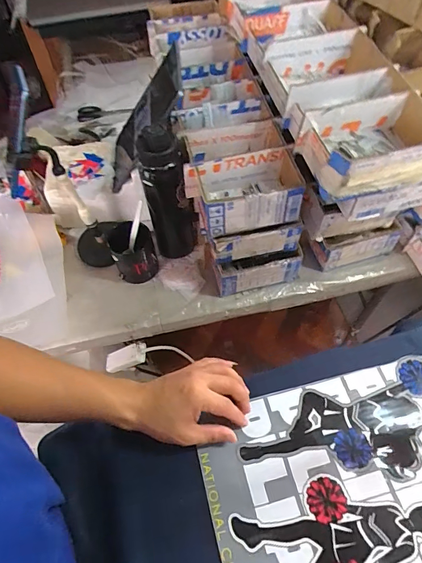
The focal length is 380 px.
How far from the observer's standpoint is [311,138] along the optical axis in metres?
0.556

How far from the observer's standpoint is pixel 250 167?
615 millimetres

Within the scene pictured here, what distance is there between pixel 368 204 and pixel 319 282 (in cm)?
19.5

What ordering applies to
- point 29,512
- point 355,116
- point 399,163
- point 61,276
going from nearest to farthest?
point 29,512 < point 399,163 < point 355,116 < point 61,276

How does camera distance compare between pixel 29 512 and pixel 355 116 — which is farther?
pixel 355 116

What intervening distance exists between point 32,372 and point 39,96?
2571 mm

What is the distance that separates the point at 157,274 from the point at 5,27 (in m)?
2.208

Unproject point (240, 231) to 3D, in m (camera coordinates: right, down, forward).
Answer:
(0.047, -0.079, 0.600)

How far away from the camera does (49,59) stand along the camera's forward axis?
6.776ft

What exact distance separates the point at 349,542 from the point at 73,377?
0.349 metres

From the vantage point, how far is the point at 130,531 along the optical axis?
418 mm

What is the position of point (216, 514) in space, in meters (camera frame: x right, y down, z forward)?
(0.007, 0.261, 0.422)

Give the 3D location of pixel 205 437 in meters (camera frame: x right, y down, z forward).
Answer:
(-0.007, 0.182, 0.438)

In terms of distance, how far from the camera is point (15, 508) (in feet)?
0.920

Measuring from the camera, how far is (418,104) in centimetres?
54.8

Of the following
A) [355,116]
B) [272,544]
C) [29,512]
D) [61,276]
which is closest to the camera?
[29,512]

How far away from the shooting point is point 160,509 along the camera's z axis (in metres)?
0.428

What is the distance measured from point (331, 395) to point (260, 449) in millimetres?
117

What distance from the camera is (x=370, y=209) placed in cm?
61.2

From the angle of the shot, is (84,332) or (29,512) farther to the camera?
(84,332)

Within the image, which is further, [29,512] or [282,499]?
[282,499]

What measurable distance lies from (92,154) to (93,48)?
98.7 cm

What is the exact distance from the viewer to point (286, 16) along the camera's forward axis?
0.712 m
